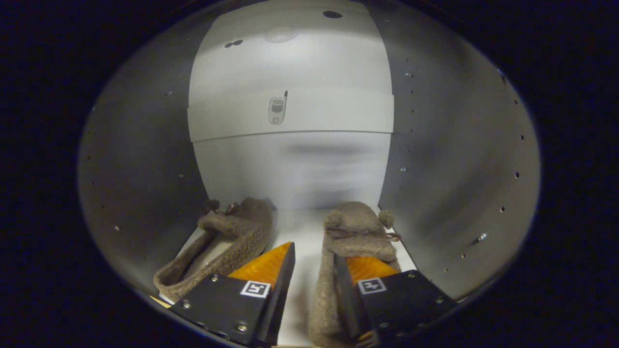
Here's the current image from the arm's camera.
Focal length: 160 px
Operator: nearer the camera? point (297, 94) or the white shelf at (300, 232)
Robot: point (297, 94)
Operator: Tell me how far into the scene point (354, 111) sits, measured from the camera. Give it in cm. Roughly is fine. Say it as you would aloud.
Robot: twenty-one centimetres
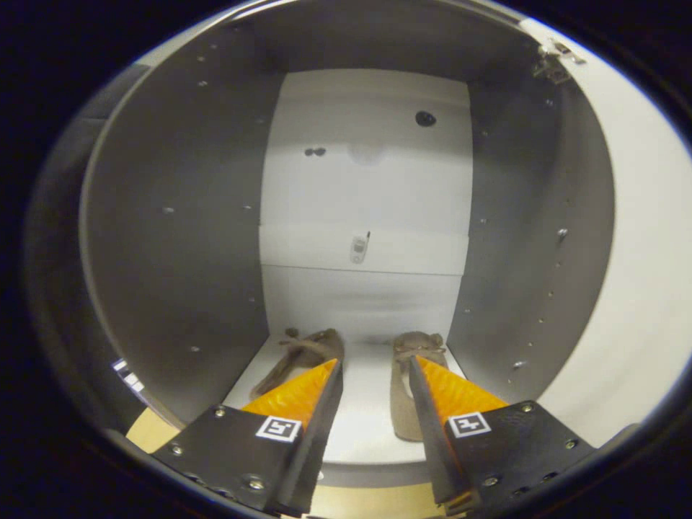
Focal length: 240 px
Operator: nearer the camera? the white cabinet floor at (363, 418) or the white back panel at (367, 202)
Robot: the white cabinet floor
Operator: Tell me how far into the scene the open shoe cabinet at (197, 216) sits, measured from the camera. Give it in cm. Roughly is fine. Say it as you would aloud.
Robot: twenty-one centimetres
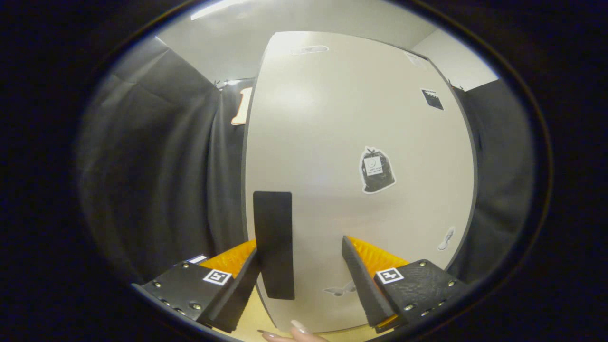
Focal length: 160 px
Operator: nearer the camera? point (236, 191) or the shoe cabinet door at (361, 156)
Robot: the shoe cabinet door at (361, 156)
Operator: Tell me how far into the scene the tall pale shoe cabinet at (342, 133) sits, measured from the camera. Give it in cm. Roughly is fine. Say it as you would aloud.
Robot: fifteen centimetres
